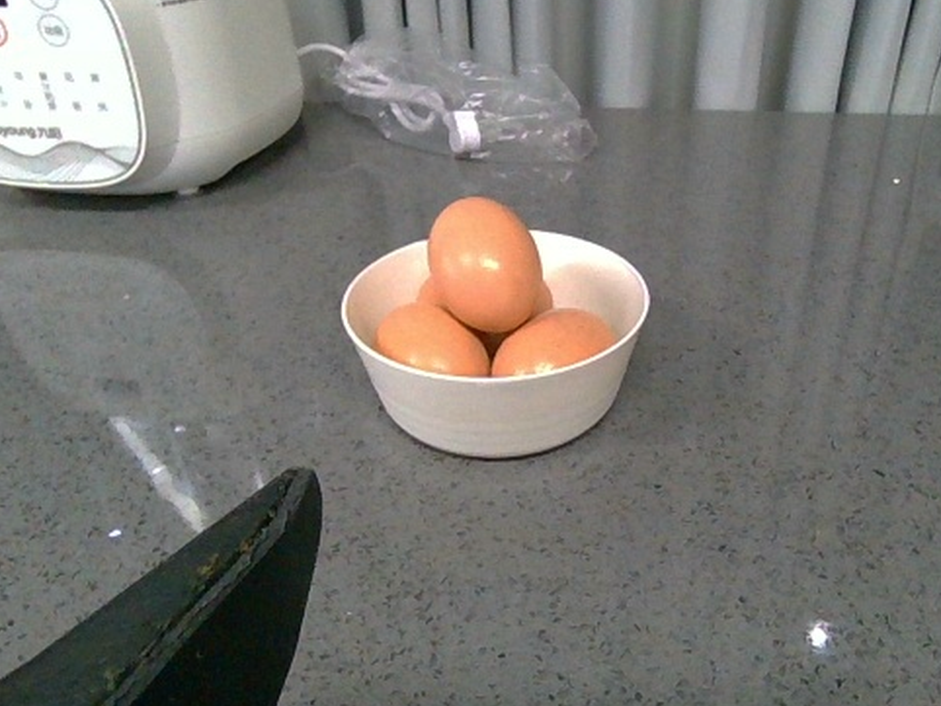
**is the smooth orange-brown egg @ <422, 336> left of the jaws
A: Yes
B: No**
A

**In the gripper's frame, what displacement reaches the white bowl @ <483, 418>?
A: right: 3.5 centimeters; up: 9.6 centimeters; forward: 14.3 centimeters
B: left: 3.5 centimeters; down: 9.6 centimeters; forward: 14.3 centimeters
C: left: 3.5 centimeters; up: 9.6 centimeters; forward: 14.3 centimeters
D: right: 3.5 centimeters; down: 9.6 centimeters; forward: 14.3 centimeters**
B

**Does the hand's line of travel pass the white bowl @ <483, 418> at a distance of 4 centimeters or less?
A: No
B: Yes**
A

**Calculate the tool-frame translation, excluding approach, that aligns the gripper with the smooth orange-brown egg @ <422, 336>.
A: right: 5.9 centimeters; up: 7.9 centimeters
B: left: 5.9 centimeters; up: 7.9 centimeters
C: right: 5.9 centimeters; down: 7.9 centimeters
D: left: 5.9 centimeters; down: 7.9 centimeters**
D

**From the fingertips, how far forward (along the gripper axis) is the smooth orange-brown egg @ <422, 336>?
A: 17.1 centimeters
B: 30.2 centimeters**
A

